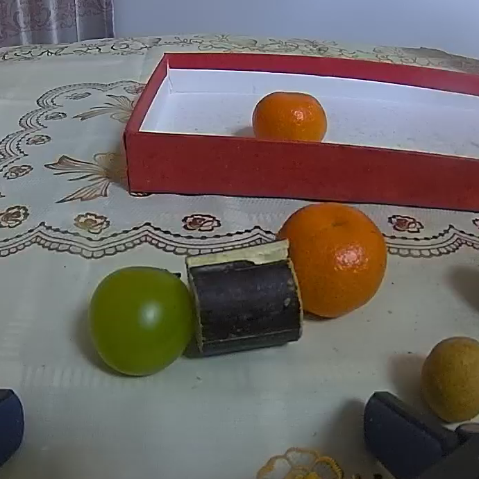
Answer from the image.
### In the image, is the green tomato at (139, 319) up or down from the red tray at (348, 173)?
down

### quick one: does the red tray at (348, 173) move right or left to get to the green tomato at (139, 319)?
left

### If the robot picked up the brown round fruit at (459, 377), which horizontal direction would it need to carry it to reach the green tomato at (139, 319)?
left

